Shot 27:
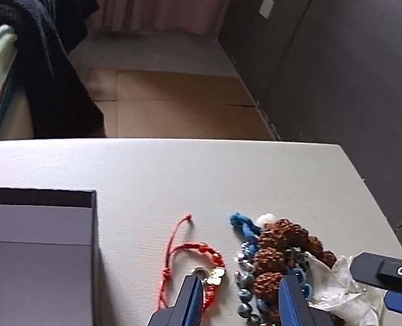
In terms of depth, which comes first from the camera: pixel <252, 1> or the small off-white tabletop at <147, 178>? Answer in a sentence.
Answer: Comparing pixel <252, 1> and the small off-white tabletop at <147, 178>, the smaller distance from the camera belongs to the small off-white tabletop at <147, 178>.
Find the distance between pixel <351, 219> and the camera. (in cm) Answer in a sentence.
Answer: Pixel <351, 219> has a depth from the camera of 26.6 cm.
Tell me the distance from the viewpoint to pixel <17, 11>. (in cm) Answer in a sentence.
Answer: From the lens, pixel <17, 11> is about 45.3 cm away.
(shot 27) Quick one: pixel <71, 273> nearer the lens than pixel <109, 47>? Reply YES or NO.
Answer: YES
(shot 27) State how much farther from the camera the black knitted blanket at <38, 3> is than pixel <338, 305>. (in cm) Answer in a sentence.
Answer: The extra depth of the black knitted blanket at <38, 3> over pixel <338, 305> is 36.3 cm.
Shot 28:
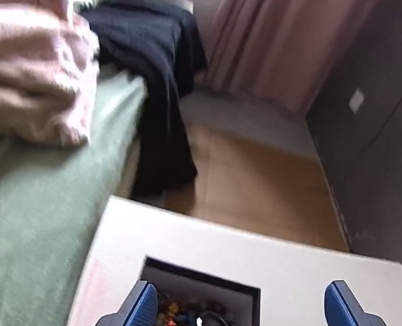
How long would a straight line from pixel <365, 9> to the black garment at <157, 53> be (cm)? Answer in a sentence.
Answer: Pixel <365, 9> and the black garment at <157, 53> sit about 119.5 cm from each other.
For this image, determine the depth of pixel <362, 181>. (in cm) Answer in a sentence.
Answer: Along the camera's viewing axis, pixel <362, 181> is 104.6 cm out.
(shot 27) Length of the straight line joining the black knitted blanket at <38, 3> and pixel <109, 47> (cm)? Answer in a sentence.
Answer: The black knitted blanket at <38, 3> and pixel <109, 47> sit about 83.8 cm from each other.
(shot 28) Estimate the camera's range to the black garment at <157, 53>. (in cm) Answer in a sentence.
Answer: Along the camera's viewing axis, the black garment at <157, 53> is 67.0 cm out.
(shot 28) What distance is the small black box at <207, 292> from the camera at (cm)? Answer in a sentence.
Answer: The z-distance from the camera to the small black box at <207, 292> is 25.0 cm.
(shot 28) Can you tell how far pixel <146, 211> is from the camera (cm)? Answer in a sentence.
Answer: The z-distance from the camera to pixel <146, 211> is 34.6 cm.
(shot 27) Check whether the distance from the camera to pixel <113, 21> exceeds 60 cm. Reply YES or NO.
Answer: YES
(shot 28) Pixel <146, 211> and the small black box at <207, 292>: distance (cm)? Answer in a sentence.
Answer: The vector from pixel <146, 211> to the small black box at <207, 292> has a length of 13.0 cm.
